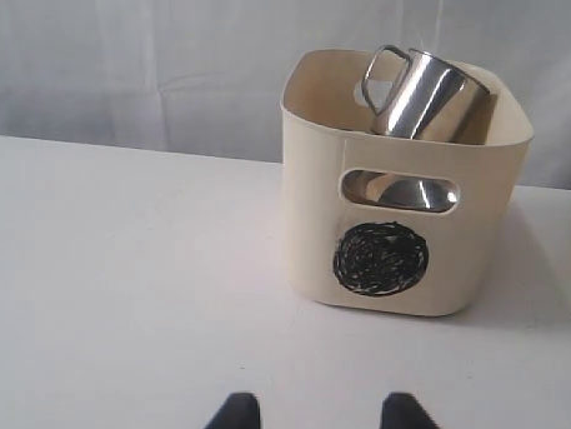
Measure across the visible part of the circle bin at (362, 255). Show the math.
Real size ~ 15.7 cm
Edge pixels: (283, 171), (509, 197)
Apparent size = sqrt((509 - 283)**2 + (197 - 171)**2) = 227 px
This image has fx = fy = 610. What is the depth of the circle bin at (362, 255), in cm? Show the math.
Distance from the camera = focal length * real size / apparent size = 610 * 15.7 / 227 = 42.2 cm
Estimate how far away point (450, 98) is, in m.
0.523
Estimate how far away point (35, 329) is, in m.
0.421
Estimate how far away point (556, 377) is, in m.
0.427
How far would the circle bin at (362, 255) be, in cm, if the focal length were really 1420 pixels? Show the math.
Distance from the camera = focal length * real size / apparent size = 1420 * 15.7 / 227 = 98.2 cm
